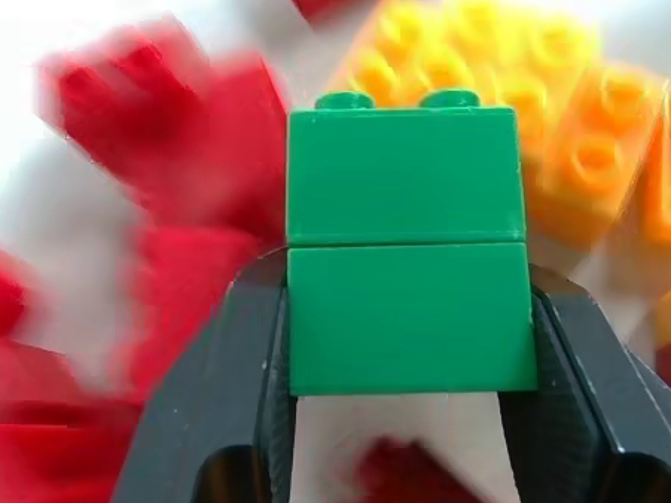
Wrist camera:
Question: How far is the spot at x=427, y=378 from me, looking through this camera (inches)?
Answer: 3.0

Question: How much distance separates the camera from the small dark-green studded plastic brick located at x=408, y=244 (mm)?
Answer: 79

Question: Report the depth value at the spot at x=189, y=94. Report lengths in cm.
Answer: 13.6

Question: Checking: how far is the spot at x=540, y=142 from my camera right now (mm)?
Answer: 112

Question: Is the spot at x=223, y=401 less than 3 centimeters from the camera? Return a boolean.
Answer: false

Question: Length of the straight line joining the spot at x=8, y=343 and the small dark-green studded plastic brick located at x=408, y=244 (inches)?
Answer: 4.0

